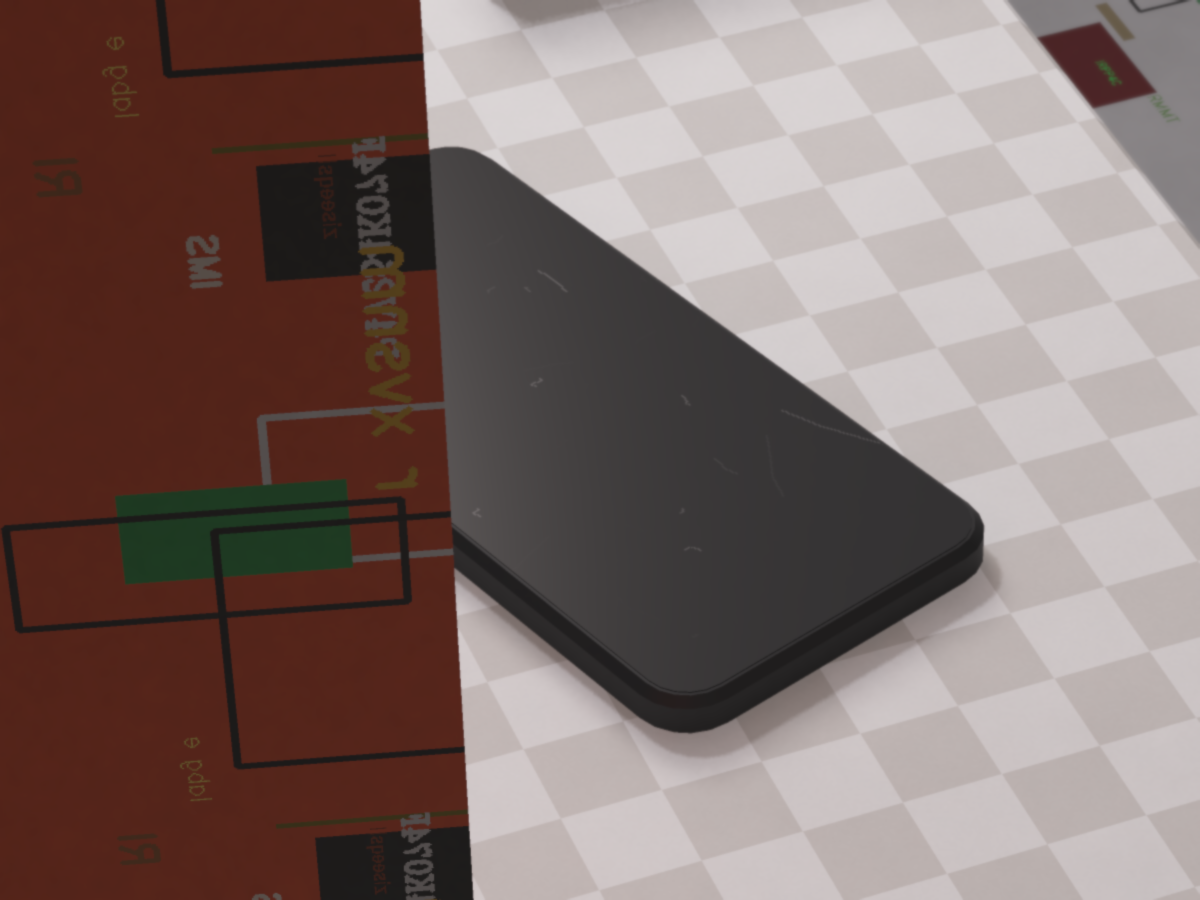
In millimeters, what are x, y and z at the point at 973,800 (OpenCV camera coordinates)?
(56, 53, 727)

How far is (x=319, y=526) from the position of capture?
42.8 cm

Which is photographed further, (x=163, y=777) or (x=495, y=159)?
(x=495, y=159)

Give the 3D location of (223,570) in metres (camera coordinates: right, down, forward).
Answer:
(-0.034, 0.011, 0.431)

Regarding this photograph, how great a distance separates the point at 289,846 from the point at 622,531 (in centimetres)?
31.3

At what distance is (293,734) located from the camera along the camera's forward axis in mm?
444

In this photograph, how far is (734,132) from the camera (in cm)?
85.9

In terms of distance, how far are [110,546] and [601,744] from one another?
316 millimetres

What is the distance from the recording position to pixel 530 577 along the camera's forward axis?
75.6cm

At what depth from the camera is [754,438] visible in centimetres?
78.1

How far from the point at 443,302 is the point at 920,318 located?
8.1 centimetres

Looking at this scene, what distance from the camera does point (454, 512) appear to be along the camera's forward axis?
2.521 ft

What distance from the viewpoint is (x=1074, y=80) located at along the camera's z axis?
2395 mm

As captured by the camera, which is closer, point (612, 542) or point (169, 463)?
point (169, 463)

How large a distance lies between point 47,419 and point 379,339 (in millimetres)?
30

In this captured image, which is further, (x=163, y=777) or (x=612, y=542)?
(x=612, y=542)

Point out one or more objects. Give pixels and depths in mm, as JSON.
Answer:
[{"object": "phone", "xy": [659, 471], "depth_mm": 775}]

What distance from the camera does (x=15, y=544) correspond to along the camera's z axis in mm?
427
